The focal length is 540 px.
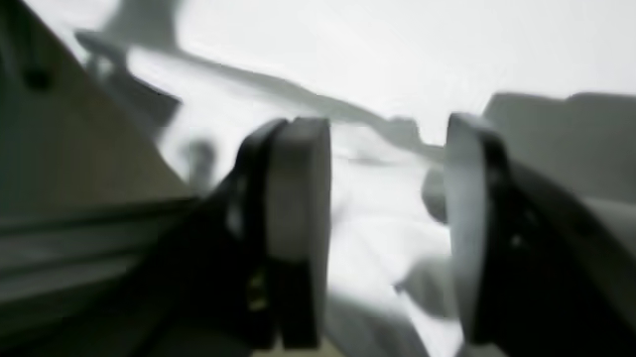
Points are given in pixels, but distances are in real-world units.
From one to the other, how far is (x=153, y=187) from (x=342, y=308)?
1.461 meters

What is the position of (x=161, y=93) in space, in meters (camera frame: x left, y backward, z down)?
(0.089, -0.327, -0.049)

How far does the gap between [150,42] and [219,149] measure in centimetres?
8.4

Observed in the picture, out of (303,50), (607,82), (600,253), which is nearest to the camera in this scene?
(600,253)

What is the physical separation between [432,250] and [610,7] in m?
0.121

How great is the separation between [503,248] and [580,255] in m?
0.017

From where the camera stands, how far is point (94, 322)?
68 mm

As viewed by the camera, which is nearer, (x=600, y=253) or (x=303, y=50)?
(x=600, y=253)

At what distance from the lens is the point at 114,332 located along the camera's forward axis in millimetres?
66

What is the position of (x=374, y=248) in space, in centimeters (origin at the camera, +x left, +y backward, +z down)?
(-2.7, -24.9, 3.2)

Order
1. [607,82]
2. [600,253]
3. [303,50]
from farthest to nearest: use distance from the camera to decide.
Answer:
[303,50], [607,82], [600,253]

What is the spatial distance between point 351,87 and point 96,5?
0.658 feet

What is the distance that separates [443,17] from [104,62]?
221 millimetres

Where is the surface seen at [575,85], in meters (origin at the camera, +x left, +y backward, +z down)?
(-0.101, -0.201, -0.036)

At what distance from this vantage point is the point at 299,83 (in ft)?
0.896

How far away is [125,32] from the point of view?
0.345 m

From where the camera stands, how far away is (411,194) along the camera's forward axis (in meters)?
0.240

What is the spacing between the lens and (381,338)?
24.8 centimetres

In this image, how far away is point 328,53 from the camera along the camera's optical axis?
0.864ft

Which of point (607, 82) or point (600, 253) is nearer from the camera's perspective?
point (600, 253)

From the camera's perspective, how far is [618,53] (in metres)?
0.193

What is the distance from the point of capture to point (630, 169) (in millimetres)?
191
